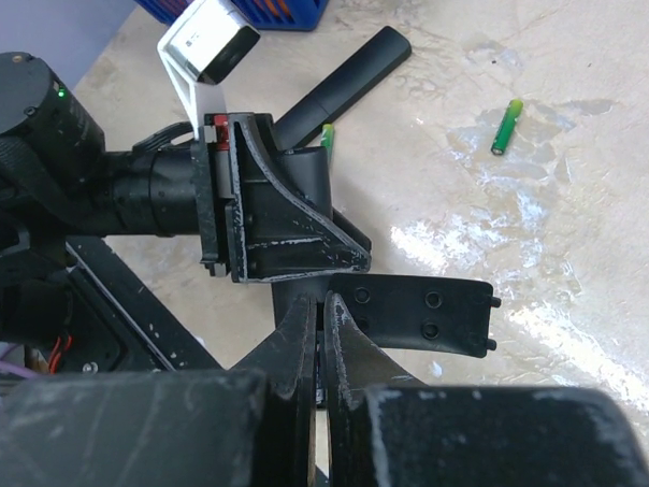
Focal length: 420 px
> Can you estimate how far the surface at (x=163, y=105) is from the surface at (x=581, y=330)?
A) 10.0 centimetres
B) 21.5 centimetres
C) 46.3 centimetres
C) 46.3 centimetres
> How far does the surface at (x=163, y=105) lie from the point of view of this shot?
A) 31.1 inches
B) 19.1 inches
B) 19.1 inches
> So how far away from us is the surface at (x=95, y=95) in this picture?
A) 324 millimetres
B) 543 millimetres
B) 543 millimetres
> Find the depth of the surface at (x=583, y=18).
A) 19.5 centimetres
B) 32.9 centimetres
B) 32.9 centimetres
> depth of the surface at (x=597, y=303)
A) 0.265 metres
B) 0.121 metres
A) 0.265 metres
